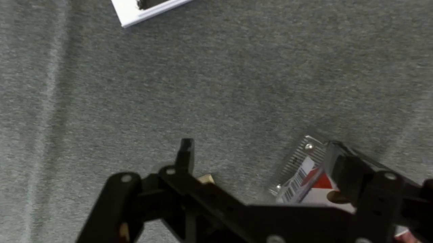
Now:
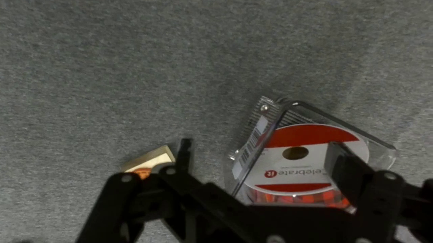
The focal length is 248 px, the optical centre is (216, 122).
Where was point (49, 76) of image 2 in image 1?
[116, 106]
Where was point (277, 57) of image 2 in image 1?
[323, 98]
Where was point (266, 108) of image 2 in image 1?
[310, 146]
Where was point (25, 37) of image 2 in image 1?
[103, 73]
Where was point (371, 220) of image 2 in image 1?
on the gripper
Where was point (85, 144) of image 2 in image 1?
[138, 167]
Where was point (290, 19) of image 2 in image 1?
[339, 64]
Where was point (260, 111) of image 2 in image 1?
[305, 149]
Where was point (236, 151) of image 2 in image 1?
[278, 186]
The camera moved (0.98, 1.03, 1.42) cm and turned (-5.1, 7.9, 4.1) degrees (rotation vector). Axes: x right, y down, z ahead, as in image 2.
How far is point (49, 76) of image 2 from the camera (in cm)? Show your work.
Match in image 1: (116, 106)
Lens distortion: small
With the camera's turn undone = (116, 106) rotated by (5.1, -7.9, -4.1) degrees = (71, 91)
Parallax in x = 71 - 49 = 22 px
Pixels from centre = 71 - 216 = -145 px
Depth = (focal length * move right - pixels from centre * move ahead) / parallax = (248 * 0.98 - (-145) * 1.42) / 22 = (243.04 - (-205.9)) / 22 = 448.94 / 22 = 20.4 cm
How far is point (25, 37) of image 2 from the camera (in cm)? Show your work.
Match in image 1: (103, 73)
Lens distortion: small
With the camera's turn undone = (103, 73) rotated by (5.1, -7.9, -4.1) degrees = (51, 55)
Parallax in x = 51 - 25 = 26 px
Pixels from centre = 51 - 216 = -165 px
Depth = (focal length * move right - pixels from centre * move ahead) / parallax = (248 * 0.98 - (-165) * 1.42) / 26 = (243.04 - (-234.3)) / 26 = 477.34 / 26 = 18.4 cm
